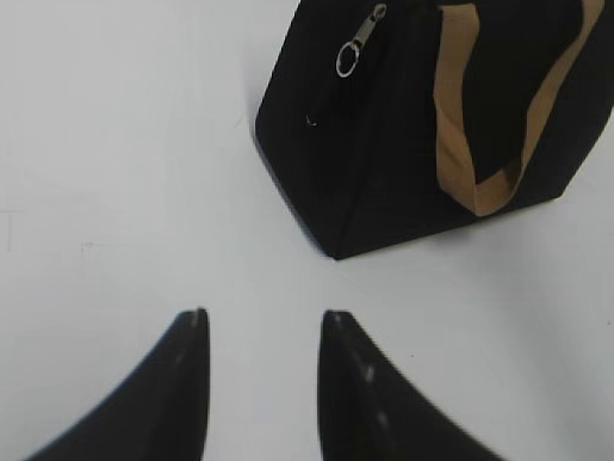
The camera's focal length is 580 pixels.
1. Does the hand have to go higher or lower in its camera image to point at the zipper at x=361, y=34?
up
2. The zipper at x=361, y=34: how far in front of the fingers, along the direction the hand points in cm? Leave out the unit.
25.1
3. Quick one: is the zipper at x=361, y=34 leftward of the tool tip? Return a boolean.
False
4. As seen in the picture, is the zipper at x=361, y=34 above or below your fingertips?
Above
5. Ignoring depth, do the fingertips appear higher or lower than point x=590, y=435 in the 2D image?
Higher
